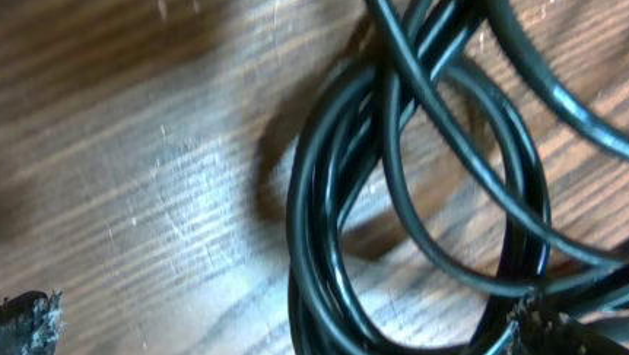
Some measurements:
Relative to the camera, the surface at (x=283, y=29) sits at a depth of 105 mm.
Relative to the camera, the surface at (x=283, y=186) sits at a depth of 124 mm.
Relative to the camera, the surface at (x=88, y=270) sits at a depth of 117 mm.
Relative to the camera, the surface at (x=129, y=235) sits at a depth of 116 mm.
